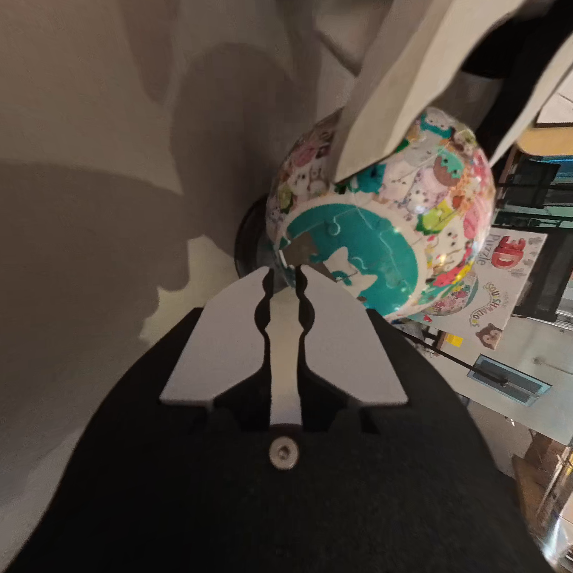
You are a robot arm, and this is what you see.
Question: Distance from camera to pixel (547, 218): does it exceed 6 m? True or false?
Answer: false

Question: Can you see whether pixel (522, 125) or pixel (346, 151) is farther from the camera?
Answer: pixel (522, 125)

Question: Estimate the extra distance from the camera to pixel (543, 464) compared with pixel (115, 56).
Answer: 4.602 m

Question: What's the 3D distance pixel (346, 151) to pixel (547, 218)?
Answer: 3.983 m

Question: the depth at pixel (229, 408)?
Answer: 0.066 m

